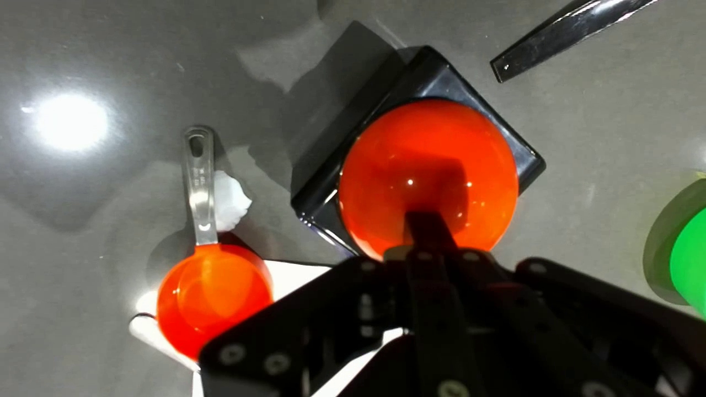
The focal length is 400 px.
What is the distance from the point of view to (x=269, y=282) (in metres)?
0.271

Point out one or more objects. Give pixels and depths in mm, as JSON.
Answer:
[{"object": "counter", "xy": [595, 122], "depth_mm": 293}]

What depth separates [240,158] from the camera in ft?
0.897

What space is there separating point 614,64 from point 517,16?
0.081m

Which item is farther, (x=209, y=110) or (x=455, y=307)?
(x=209, y=110)

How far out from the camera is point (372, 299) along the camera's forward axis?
0.116 meters

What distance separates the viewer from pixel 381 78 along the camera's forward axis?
0.266 meters

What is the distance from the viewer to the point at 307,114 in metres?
0.269

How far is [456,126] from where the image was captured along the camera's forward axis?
178 mm

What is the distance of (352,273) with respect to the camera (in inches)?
4.56

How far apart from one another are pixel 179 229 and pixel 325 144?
119 mm

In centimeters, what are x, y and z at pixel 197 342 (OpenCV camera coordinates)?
(-10.8, 9.9, 28.1)

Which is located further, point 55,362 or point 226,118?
point 55,362

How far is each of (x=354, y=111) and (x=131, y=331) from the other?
0.235 metres

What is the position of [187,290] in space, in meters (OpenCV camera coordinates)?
(-0.118, 0.065, 0.287)

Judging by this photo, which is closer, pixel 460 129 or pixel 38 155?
pixel 460 129

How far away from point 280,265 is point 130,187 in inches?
4.50

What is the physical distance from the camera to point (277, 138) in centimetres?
27.2
